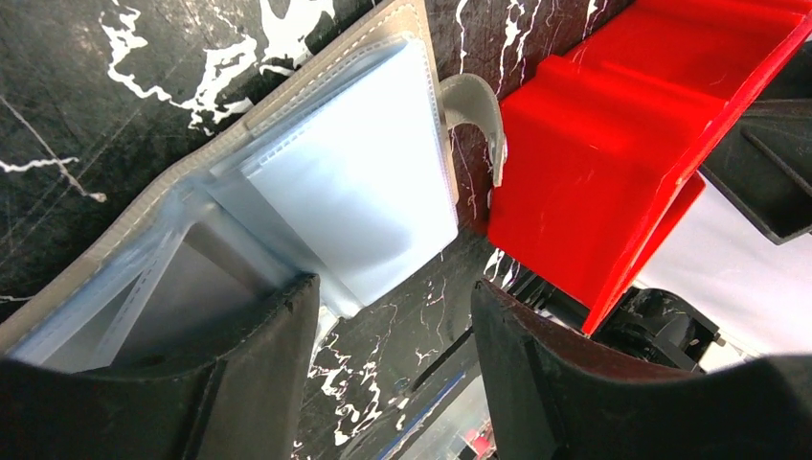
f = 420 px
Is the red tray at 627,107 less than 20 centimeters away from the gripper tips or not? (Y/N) Y
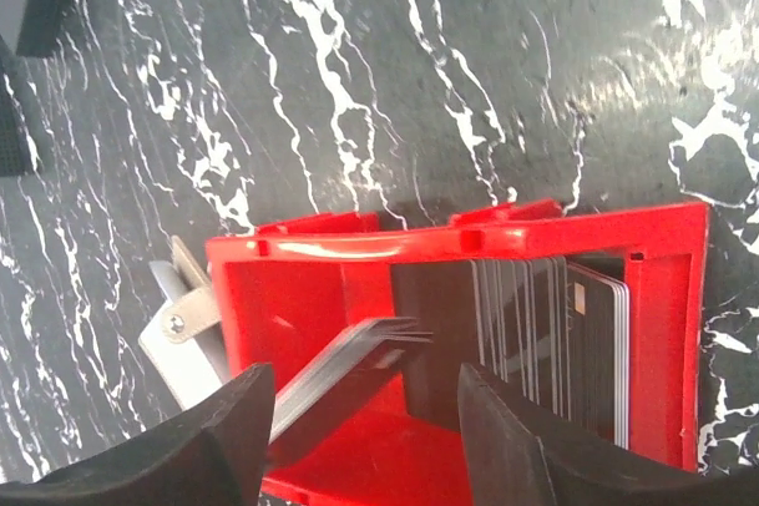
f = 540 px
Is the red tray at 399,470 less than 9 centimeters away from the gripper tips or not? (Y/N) N
